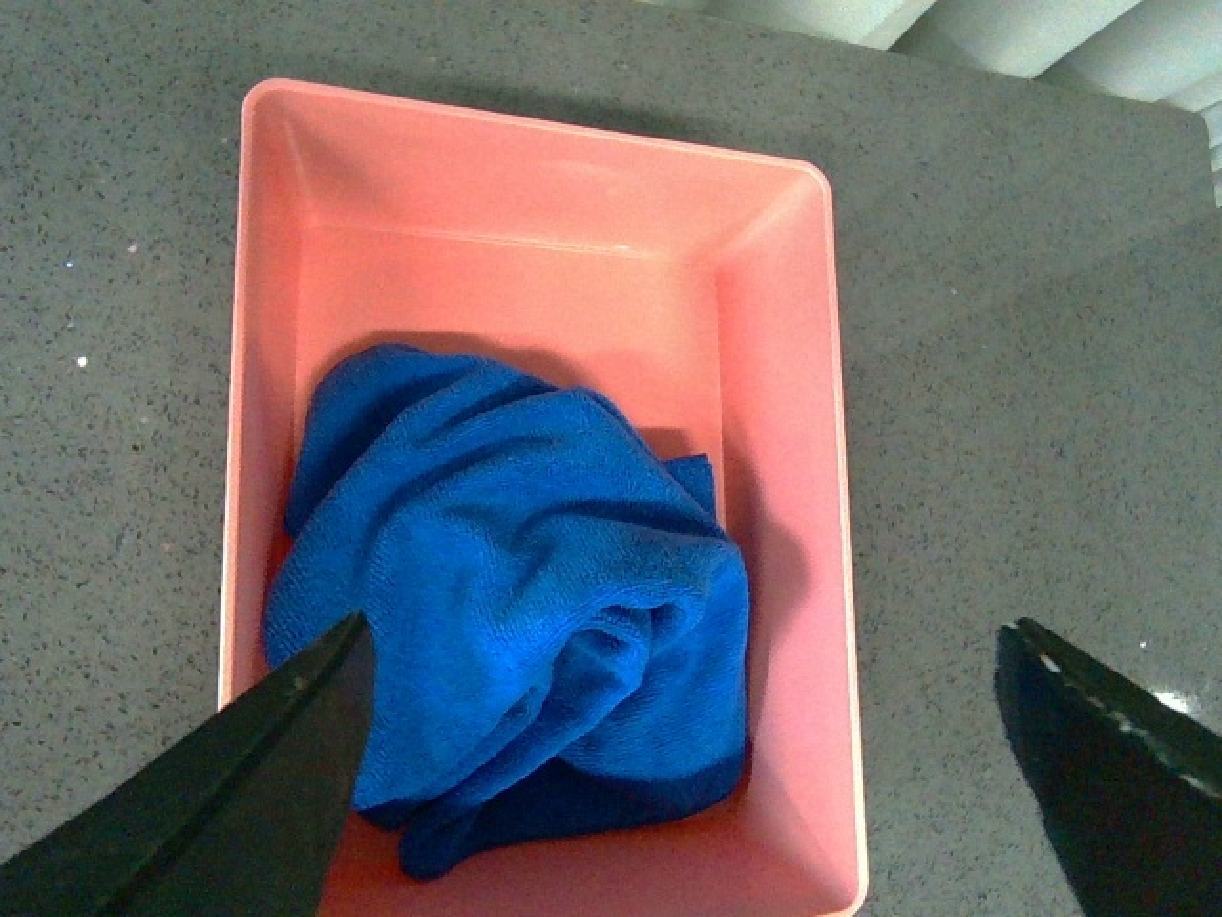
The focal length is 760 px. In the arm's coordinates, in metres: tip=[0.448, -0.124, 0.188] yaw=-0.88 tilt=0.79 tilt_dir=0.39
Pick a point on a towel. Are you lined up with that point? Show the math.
Towel: pixel (545, 574)
Going straight down, the gripper lands at: (468, 638)
Offset right in the picture ≈ 0.029 m
Offset up in the picture ≈ 0.027 m
Picture right, in the arm's axes = (cos(yaw), sin(yaw)) = (cos(-0.88), sin(-0.88)) = (0.637, -0.771)
Picture up, in the arm's axes = (-sin(yaw), cos(yaw)) = (0.771, 0.637)
Move = offset right · picture right + offset up · picture up = 0.029 · (0.637, -0.771) + 0.027 · (0.771, 0.637) = (0.039, -0.005) m
New position = tip + move = (0.448, -0.124) + (0.039, -0.005) = (0.487, -0.129) m
Length of the move = √(0.039² + (-0.005)²) = 0.039 m
Lined up (within 0.02 m)? 0.039 ≥ 0.02, so no
